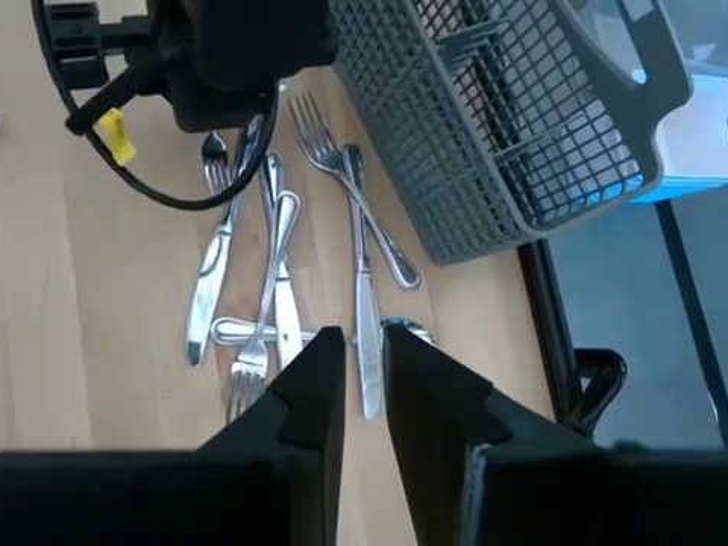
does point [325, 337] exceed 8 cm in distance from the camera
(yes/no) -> Yes
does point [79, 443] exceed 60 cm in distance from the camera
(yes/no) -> No
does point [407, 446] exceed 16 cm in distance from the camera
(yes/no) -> No
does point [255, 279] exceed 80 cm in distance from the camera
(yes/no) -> No
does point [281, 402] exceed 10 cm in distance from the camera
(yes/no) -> No
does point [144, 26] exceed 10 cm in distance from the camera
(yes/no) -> Yes
